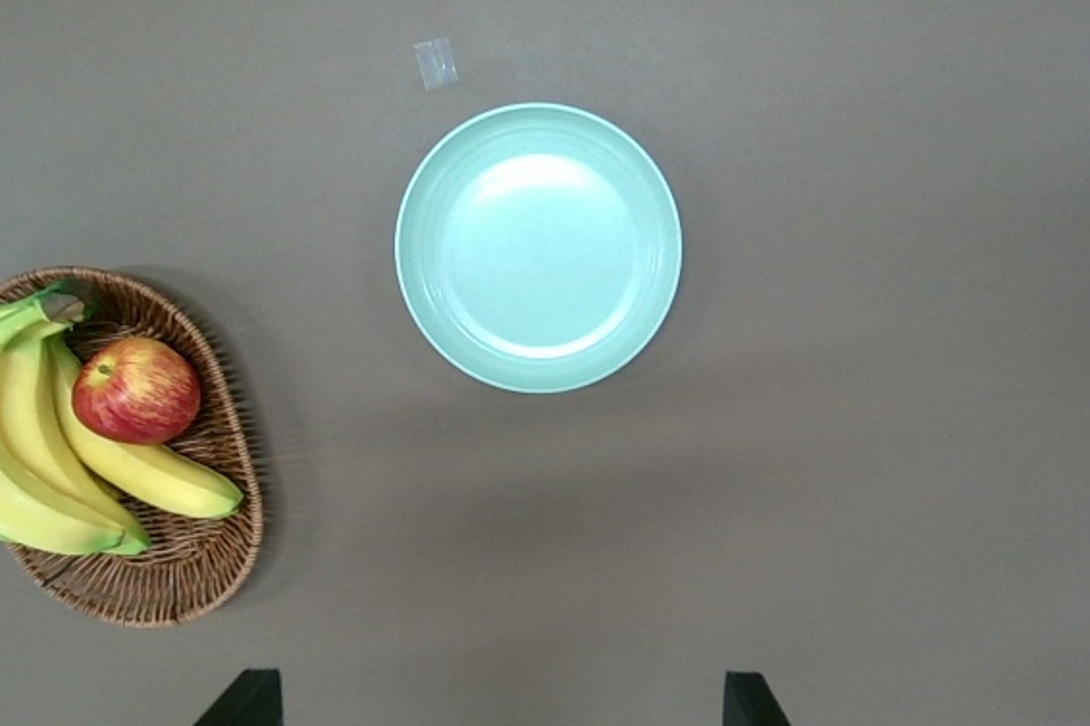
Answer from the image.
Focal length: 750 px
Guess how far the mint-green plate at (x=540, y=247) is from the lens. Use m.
0.532 m
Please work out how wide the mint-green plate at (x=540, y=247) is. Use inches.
7.8 in
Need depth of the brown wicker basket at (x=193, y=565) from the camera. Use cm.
58.6 cm
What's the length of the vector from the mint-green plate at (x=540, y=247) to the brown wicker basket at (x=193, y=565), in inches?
14.5 in
